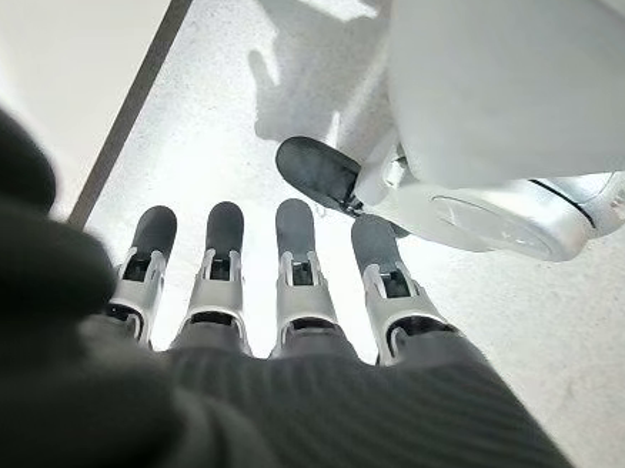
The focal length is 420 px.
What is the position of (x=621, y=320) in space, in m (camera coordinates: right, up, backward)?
(0.314, -0.089, -0.508)

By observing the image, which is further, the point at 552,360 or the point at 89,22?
the point at 552,360

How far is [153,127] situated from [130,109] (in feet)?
0.12

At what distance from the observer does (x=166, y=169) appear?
489 mm

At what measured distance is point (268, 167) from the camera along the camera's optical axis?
19.80 inches

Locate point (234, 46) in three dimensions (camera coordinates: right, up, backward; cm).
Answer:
(-9.0, 22.0, -48.2)

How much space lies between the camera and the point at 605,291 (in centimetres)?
50.7

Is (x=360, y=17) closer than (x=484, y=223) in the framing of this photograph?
No

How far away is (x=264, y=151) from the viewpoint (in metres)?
0.50

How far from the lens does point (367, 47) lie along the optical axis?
1.605 ft

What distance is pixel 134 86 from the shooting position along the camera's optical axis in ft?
1.43

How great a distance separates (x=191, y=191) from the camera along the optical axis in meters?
0.50

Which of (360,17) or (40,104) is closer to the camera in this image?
(40,104)

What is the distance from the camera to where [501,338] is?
513mm

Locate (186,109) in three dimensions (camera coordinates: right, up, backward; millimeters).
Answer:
(-150, 150, -484)

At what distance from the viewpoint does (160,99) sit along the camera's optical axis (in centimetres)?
48.0

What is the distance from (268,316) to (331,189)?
17.6cm

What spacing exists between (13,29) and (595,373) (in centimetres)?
63.0

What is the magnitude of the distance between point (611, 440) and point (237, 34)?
0.60m

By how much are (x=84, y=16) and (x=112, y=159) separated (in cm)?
18.6

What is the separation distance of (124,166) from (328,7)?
0.30 meters
